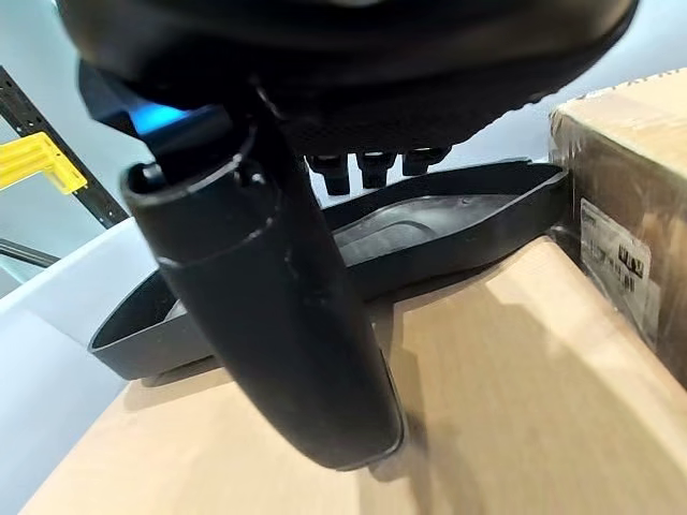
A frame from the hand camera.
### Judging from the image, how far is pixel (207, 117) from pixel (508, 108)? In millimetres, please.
Approx. 57 mm

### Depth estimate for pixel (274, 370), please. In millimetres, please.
Approx. 66 mm

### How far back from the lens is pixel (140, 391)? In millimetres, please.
Approx. 216 mm

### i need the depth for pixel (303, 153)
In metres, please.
Approx. 0.080 m

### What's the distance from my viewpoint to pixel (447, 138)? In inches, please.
Approx. 3.0 in

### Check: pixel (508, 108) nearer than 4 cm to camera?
No

